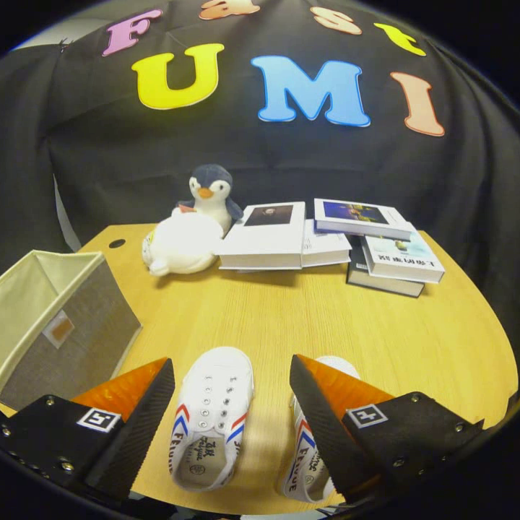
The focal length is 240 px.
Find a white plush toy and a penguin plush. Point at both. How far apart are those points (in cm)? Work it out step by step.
White plush toy: pixel (181, 243), depth ≈ 46.1 cm
Penguin plush: pixel (210, 181), depth ≈ 50.6 cm
Gap in the image plane ≈ 17.7 cm
Depth gap = 50.6 - 46.1 = 4.5 cm
Straight-line distance = √(gap in the image plane² + depth gap²) = √(17.7² + 4.5²) = 18.3 cm
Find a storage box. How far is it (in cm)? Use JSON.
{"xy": [40, 340], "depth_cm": 17.0}
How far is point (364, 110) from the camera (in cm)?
47.9
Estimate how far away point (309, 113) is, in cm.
54.0
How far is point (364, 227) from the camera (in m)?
0.458
